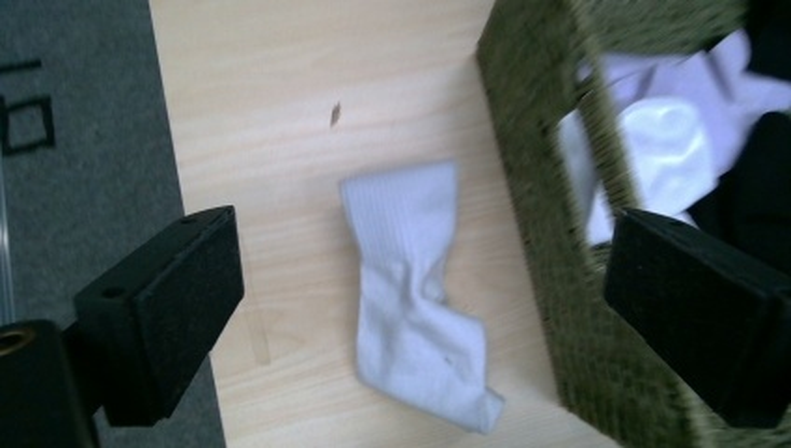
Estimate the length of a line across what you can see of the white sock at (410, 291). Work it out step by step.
True span ≈ 15.1 cm
Opposite edges: (386, 173), (436, 414)
Apparent span = √((436 − 386)² + (414 − 173)²) = 246 px
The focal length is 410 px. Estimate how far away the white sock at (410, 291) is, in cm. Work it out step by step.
Distance = focal length × true span / apparent span = 410 × 15.1 / 246 = 25.2 cm
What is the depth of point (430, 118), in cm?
28.8
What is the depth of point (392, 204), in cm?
23.8
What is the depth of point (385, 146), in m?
0.283
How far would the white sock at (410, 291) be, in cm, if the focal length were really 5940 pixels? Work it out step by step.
Distance = focal length × true span / apparent span = 5940 × 15.1 / 246 = 364.6 cm
